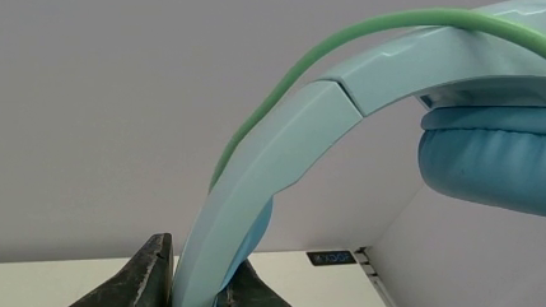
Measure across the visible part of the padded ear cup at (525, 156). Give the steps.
Physical span: about 2.3 cm
Edges: (523, 210), (527, 107)
Span in pixels = sqrt((527 - 523)^2 + (210 - 107)^2) = 103 px
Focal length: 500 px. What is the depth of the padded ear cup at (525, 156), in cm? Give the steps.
Distance from the camera = focal length * physical span / span in pixels = 500 * 2.3 / 103 = 11.2 cm
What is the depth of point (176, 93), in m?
0.600
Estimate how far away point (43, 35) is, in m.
0.498
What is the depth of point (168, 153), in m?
0.667
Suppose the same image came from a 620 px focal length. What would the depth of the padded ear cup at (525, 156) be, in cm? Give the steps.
Distance from the camera = focal length * physical span / span in pixels = 620 * 2.3 / 103 = 13.8 cm
